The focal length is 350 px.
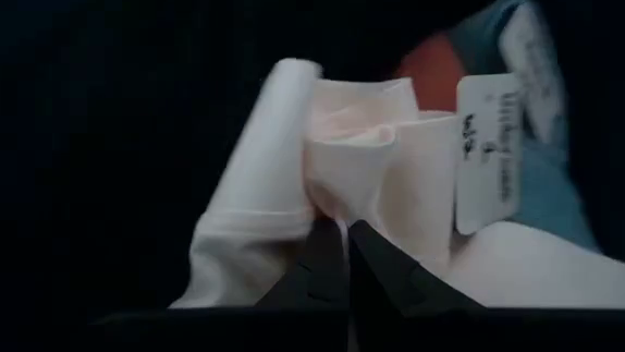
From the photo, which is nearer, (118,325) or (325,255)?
(118,325)

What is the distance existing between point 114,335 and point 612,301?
5.95 inches

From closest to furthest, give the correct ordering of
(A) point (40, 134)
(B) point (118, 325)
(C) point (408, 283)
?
(B) point (118, 325) < (C) point (408, 283) < (A) point (40, 134)

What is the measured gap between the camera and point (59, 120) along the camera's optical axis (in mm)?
157

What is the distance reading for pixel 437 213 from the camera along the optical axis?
0.390 feet

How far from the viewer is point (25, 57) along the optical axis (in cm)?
15.6

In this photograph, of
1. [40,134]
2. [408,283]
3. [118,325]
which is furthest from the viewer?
[40,134]

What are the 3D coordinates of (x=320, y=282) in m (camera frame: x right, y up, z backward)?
(0.002, -0.020, -0.067)

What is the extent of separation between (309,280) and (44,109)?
6.15 inches

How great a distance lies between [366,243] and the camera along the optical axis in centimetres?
8.7

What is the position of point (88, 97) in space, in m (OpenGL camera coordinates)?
(-0.101, 0.035, -0.159)

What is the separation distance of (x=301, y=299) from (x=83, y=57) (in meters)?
0.160

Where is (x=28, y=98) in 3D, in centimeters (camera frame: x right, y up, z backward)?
(-12.6, 3.4, -15.6)

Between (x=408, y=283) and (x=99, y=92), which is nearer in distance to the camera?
(x=408, y=283)

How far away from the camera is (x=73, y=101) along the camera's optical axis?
0.158m

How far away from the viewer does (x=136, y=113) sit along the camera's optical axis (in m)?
0.162

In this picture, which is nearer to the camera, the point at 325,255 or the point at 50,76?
the point at 325,255

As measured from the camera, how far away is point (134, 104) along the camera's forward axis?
0.161 metres

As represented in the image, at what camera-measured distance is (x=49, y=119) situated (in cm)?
15.6

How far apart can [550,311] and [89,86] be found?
18.4 cm

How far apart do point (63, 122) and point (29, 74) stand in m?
0.026

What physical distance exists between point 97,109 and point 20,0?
2.33 inches

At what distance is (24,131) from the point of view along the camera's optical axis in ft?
0.508
